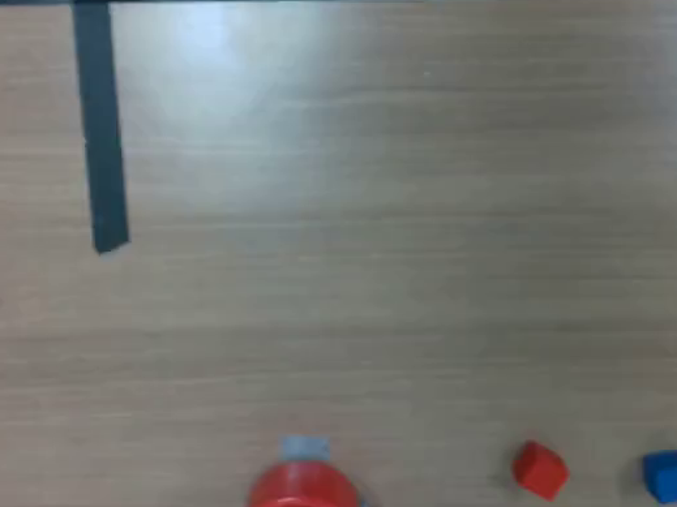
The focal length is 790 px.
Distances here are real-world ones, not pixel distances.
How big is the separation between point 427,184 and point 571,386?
17.5cm

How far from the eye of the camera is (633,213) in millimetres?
529

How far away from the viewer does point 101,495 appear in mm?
564

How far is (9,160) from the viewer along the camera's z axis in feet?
1.717

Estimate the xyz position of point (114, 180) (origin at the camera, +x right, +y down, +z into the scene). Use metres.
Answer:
(-0.146, -0.047, 0.525)

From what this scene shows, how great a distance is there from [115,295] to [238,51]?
0.591ft

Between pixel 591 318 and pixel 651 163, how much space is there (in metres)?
0.110

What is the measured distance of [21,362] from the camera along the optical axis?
1.795ft

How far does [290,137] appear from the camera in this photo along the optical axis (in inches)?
20.46

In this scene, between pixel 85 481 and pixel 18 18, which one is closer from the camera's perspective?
pixel 18 18

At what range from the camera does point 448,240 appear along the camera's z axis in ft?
1.745

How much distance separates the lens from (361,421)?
0.555m

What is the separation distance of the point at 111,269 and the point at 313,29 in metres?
0.205

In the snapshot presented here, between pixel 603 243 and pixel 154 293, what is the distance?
303mm

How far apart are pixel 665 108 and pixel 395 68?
0.581 ft

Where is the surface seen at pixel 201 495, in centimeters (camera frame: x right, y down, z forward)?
(-9.6, 17.1, 56.4)

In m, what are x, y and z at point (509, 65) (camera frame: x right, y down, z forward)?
(0.109, -0.120, 0.512)

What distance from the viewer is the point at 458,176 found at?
52.4 centimetres

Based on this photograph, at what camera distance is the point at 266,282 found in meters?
0.537

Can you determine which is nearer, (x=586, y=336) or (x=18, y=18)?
(x=18, y=18)
